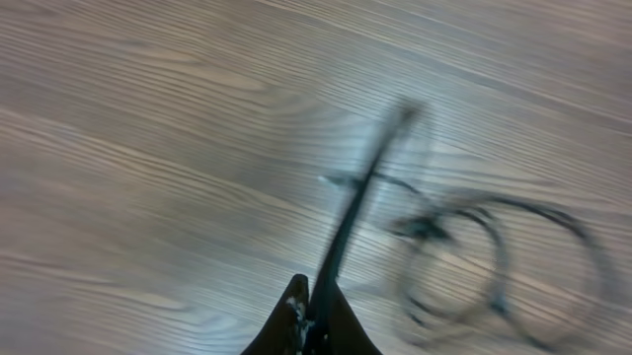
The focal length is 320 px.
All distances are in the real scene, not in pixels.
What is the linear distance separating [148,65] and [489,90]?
404mm

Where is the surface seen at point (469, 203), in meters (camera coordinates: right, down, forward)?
(0.186, 0.031, 0.390)

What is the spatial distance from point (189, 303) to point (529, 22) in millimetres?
532

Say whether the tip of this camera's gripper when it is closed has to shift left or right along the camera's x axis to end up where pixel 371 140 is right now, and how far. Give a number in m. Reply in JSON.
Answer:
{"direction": "right", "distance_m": 0.066}

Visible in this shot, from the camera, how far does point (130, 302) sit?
389mm

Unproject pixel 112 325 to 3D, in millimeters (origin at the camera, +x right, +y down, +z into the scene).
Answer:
(-252, 182, 390)

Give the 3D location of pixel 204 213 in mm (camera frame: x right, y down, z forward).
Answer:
(-135, 42, 384)

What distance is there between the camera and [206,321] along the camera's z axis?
39.2 centimetres

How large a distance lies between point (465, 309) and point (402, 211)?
0.489 feet

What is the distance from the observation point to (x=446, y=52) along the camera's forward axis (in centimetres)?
37.8

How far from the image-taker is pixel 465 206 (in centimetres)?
39.0

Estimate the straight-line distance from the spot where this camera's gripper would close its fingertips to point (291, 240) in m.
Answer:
0.297

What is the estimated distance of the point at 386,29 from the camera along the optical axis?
1.230ft

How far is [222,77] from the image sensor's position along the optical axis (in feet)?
1.229

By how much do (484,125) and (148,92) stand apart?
1.316ft

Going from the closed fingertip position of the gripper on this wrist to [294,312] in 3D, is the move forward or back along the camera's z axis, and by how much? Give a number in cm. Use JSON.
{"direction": "back", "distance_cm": 2.6}

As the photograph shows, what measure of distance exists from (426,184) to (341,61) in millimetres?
179

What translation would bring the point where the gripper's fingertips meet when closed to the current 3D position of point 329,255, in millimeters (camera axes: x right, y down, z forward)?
(16, 61, 295)

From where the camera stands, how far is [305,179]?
1.259 feet

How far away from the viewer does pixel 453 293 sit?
397 mm

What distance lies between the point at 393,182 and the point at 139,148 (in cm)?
30.5

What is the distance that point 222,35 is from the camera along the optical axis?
37.2 cm
